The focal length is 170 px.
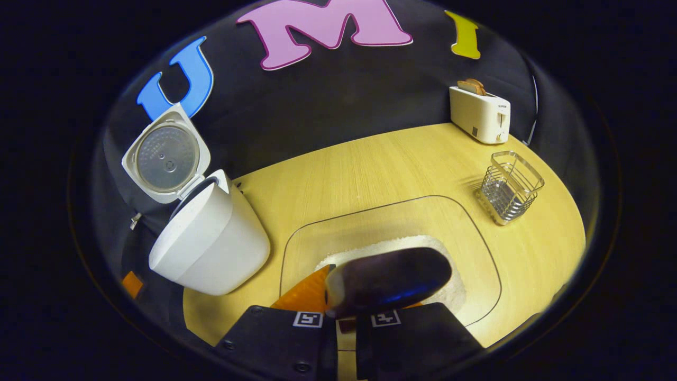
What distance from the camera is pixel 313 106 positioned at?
39.7 centimetres

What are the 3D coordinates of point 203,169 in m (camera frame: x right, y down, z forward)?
(-0.364, -0.081, 0.344)

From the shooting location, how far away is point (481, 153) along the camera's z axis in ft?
1.116

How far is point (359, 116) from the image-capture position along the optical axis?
0.452m

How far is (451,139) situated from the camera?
16.55 inches

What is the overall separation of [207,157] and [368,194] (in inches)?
16.82

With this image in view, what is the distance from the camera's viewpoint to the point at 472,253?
200mm

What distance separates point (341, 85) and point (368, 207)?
0.349m

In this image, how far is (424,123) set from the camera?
484 mm

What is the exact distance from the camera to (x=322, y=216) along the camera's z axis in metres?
0.364

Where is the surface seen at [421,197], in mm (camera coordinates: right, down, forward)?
(167, 4, 318)

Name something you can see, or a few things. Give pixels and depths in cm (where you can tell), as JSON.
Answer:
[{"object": "clear tray", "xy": [475, 235]}, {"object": "counter", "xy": [371, 169], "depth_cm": 42.9}]

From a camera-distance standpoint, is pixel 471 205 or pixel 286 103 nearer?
pixel 471 205

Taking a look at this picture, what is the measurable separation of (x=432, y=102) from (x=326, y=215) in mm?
509

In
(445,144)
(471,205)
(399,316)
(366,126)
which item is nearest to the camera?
(399,316)

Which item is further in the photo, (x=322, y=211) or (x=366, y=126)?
(x=366, y=126)

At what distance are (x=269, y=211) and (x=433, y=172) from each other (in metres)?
0.428

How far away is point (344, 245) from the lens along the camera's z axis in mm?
294
